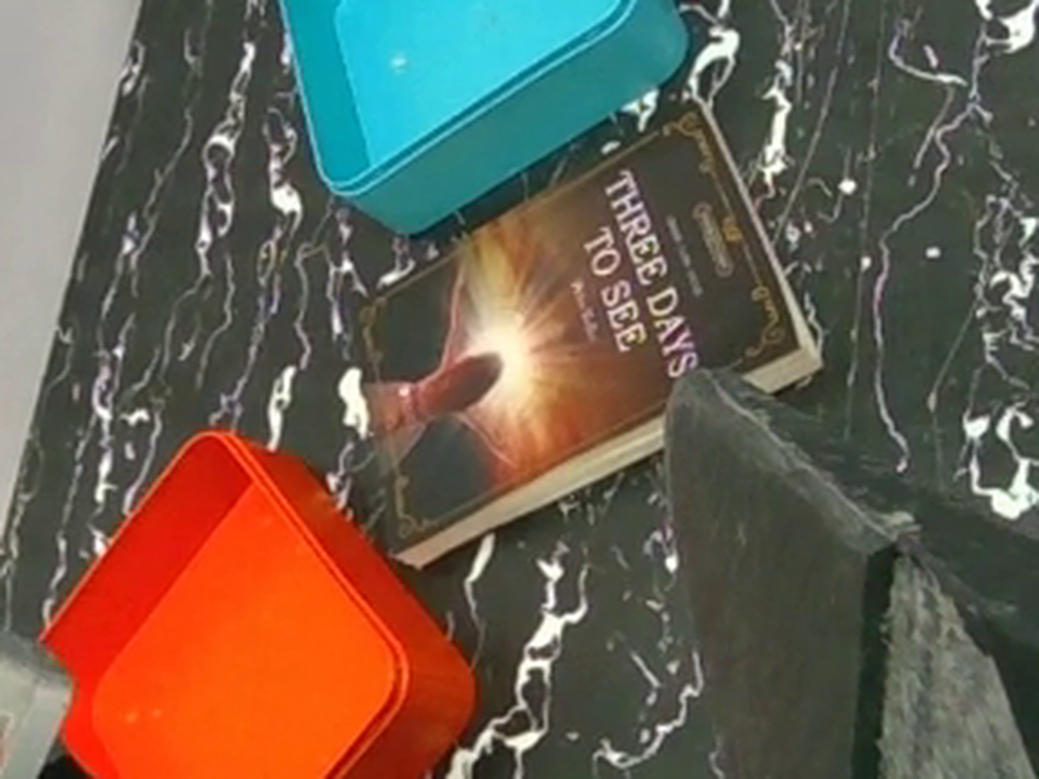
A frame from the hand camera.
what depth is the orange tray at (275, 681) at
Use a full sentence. The depth of the orange tray at (275, 681) is 69.1 cm.
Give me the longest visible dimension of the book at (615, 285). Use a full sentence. The estimate for the length of the book at (615, 285) is 20.9 cm.
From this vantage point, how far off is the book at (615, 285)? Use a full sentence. The camera is separated from the book at (615, 285) by 64.4 cm.
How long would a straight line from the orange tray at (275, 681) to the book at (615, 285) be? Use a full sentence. A string stretched from the orange tray at (275, 681) to the book at (615, 285) would measure 25.2 cm.
